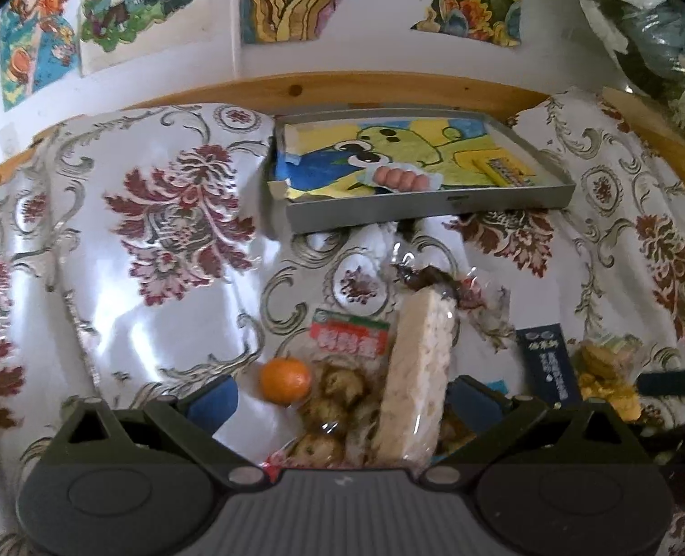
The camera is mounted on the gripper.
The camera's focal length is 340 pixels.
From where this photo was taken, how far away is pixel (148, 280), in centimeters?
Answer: Close to 24.3 centimeters.
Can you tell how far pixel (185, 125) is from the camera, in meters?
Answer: Depth: 0.336 meters.
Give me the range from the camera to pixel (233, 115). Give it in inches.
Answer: About 15.3 inches from the camera.
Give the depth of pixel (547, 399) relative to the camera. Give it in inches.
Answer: It's roughly 7.8 inches from the lens.
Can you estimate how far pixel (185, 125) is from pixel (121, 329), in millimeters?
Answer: Estimated: 258 millimeters.
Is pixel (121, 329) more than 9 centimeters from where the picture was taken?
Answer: Yes
